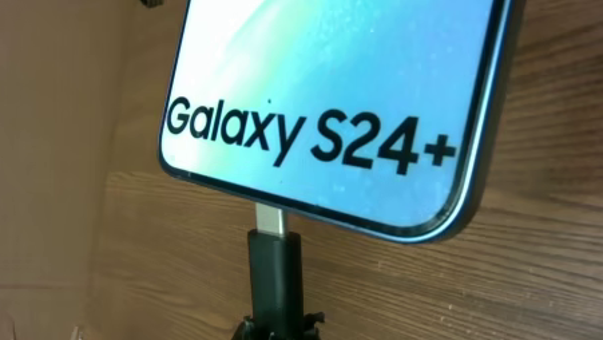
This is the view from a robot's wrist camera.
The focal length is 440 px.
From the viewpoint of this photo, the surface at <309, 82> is 8.7 centimeters away.
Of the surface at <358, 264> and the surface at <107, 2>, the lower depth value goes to the surface at <358, 264>.
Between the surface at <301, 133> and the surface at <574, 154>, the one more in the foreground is the surface at <301, 133>.
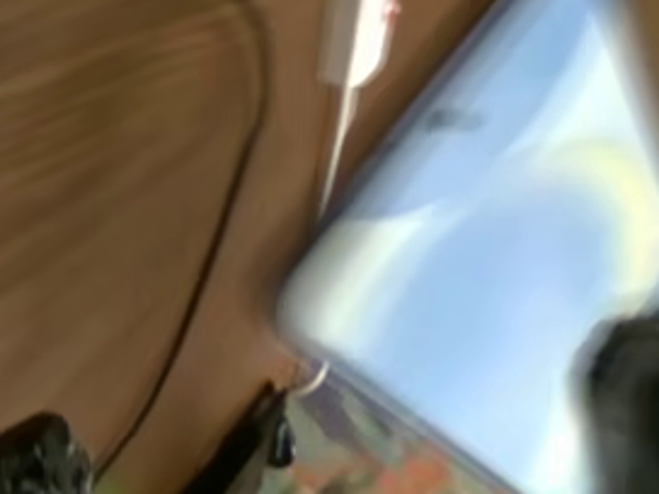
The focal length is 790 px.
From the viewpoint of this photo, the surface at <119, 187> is 36.7 centimeters away.
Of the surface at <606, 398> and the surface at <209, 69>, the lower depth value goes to the surface at <606, 398>.
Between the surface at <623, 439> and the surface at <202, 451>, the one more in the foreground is the surface at <623, 439>.
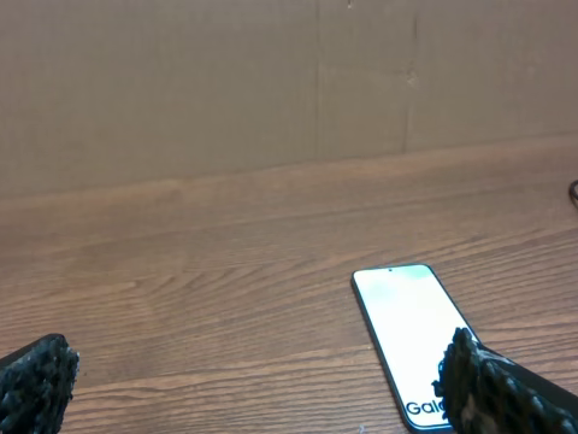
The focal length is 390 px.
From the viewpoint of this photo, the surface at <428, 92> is 62.1 centimeters away.
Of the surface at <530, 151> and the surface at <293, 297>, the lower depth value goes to the surface at <293, 297>.
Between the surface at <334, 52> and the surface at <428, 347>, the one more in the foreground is the surface at <428, 347>.
